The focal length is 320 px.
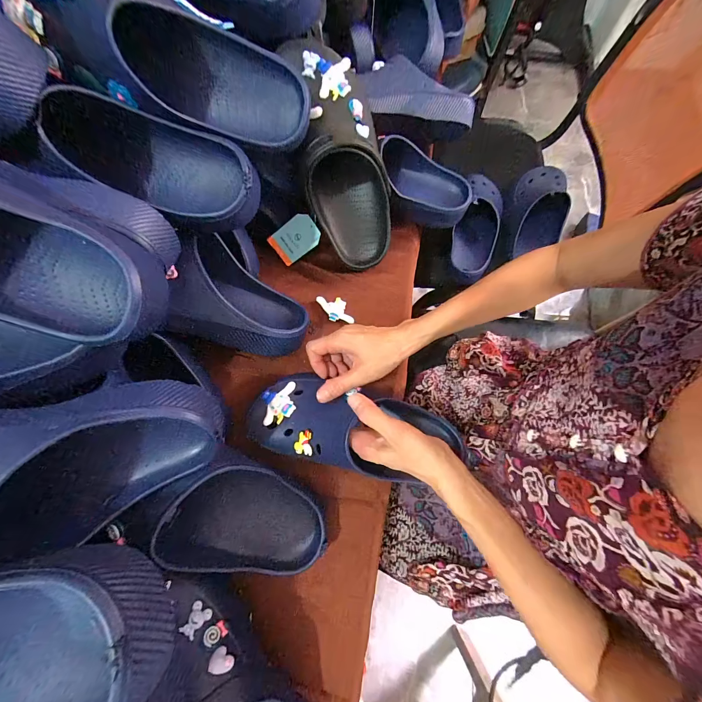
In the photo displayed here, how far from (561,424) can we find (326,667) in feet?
1.177

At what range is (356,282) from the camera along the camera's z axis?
0.489m

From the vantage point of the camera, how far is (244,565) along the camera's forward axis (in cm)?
32.9

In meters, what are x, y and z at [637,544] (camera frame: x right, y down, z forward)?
(0.176, 0.119, 0.193)

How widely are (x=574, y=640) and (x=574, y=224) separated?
149.3 centimetres

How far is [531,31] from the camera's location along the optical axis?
55.35 inches

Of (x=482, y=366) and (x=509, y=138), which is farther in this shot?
(x=509, y=138)

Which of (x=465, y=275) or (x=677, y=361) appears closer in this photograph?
(x=677, y=361)

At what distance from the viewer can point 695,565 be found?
0.550ft

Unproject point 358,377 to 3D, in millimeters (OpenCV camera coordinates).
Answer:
(8, 30, 346)

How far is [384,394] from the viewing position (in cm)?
43.7

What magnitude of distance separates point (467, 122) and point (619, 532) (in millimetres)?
573

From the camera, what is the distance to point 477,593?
432mm

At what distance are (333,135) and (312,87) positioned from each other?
0.240ft

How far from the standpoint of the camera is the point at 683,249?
246mm

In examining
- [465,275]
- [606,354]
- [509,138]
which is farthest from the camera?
[509,138]

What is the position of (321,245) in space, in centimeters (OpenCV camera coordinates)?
(-4.6, -16.6, 49.7)

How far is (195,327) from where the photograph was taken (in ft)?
1.209

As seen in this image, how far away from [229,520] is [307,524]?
0.087 meters

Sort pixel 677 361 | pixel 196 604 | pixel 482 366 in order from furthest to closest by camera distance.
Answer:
pixel 482 366 → pixel 196 604 → pixel 677 361

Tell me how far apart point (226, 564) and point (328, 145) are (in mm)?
466

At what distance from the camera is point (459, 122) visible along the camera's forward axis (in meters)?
0.508
